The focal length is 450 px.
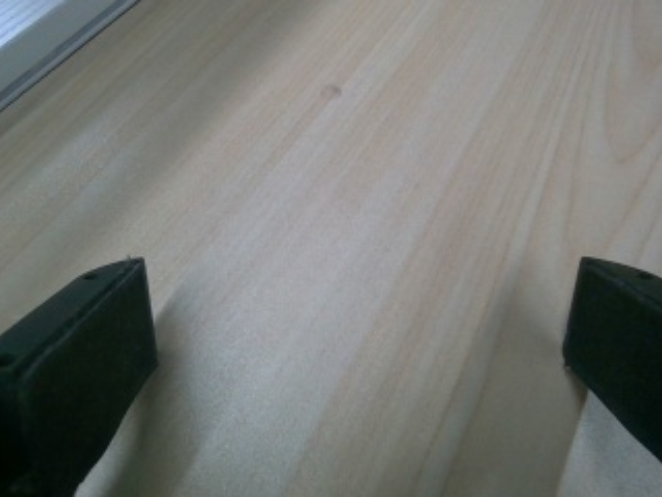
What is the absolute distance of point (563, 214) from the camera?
135 millimetres

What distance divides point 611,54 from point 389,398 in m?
0.148

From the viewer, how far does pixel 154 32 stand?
15.9 cm

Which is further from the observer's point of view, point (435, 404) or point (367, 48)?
point (367, 48)

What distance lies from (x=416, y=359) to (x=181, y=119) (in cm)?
10.1

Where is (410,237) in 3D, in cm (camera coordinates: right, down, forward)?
(2.3, -0.3, 12.9)

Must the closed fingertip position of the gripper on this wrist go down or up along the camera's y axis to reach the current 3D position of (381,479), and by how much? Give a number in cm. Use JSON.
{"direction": "down", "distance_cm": 4.5}

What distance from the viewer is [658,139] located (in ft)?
0.486

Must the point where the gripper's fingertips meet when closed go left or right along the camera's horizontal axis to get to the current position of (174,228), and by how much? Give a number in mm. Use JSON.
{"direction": "left", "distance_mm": 49}

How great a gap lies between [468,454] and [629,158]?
0.106 m

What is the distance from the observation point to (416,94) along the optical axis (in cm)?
15.2

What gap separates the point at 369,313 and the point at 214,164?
2.49 inches

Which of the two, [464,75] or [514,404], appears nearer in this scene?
[514,404]

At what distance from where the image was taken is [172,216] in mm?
125

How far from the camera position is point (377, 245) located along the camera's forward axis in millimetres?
128

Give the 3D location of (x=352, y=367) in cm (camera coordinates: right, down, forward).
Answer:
(0.5, 3.0, 11.3)

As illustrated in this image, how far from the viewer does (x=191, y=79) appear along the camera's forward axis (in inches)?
5.85

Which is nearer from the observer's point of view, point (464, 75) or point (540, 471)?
point (540, 471)

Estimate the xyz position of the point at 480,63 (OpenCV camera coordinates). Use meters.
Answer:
(0.053, -0.065, 0.160)

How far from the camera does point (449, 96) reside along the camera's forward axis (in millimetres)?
153

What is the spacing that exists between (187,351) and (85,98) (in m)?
0.095

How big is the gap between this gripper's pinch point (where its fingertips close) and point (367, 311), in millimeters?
11

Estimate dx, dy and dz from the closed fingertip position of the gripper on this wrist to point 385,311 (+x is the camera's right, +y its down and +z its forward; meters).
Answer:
(0.009, 0.009, 0.006)

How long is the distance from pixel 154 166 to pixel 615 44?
0.169 meters

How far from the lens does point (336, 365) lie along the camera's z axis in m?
0.113
